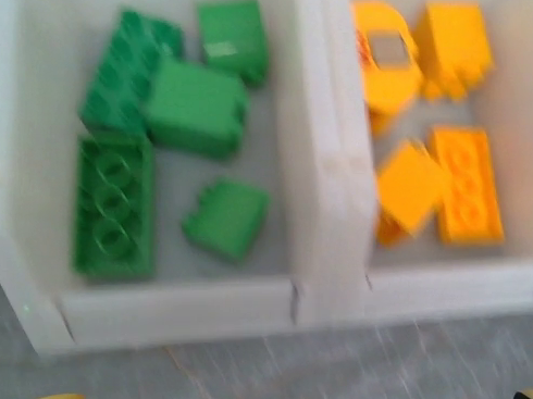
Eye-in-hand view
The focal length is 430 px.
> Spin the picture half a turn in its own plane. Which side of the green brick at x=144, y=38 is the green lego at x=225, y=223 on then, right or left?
left
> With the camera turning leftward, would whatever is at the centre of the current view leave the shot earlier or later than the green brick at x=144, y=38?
earlier
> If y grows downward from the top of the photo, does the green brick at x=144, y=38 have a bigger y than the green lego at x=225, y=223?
no
